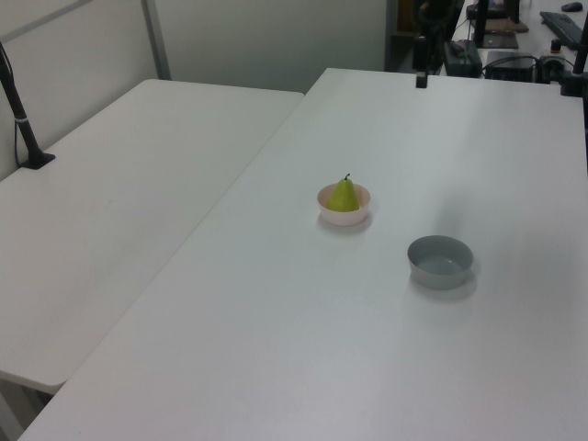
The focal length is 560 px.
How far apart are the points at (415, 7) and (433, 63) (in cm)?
15.2
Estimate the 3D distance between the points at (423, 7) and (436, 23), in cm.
3.8
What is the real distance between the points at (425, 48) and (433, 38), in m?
0.048
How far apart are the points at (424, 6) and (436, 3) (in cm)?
2.3
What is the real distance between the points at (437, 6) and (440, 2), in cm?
0.9
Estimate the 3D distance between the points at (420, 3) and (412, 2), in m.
0.020
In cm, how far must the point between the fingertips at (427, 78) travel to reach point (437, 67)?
4.5
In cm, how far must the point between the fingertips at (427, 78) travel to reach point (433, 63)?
4.5
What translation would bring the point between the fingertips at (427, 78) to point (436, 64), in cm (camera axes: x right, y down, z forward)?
2.4, -3.3, 2.0
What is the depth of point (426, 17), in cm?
101.4
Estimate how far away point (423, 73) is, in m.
1.057
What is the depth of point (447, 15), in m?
1.018
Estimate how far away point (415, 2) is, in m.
1.014
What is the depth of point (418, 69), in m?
1.039
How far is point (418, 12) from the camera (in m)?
1.019
